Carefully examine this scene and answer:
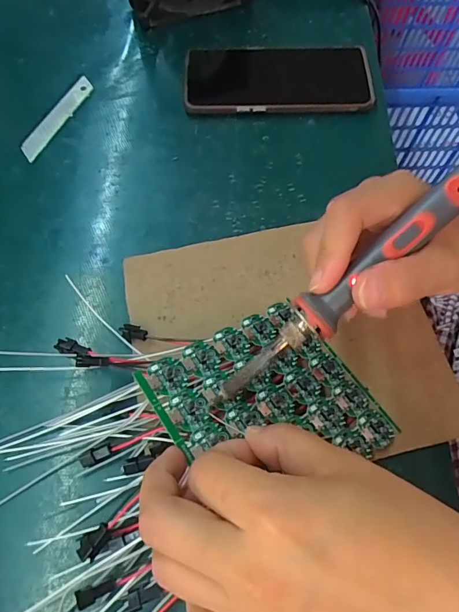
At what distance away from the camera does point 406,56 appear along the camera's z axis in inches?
46.97

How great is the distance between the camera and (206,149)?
13.82 inches

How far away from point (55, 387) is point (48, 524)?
0.258ft

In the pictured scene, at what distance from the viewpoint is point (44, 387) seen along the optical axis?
26.7 centimetres

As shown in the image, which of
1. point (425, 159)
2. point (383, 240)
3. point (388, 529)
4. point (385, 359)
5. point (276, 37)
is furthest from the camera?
point (425, 159)

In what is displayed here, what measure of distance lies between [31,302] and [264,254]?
0.170 m

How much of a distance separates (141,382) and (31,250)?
15.9 centimetres

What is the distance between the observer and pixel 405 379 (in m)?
0.266

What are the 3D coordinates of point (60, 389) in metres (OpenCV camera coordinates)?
(-0.108, 0.053, 0.267)

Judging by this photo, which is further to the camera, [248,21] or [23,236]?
[248,21]

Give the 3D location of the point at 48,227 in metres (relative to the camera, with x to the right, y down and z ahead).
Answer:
(-0.139, -0.061, 0.321)

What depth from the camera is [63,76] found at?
0.382 m

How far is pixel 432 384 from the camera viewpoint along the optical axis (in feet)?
0.861

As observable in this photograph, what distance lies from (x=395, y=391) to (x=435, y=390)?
25 millimetres

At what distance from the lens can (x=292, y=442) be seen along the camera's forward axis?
7.39 inches

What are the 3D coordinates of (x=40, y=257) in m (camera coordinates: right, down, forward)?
(-0.140, -0.036, 0.310)

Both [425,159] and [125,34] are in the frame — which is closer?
[125,34]

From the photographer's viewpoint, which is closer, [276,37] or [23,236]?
[23,236]

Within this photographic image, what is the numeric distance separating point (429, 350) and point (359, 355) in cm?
4.4

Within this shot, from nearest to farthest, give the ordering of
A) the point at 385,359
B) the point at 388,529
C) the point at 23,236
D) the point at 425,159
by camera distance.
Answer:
the point at 388,529, the point at 385,359, the point at 23,236, the point at 425,159

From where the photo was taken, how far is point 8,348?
0.278 m

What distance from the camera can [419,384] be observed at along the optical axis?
0.864ft

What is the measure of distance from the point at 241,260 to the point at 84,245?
119 millimetres
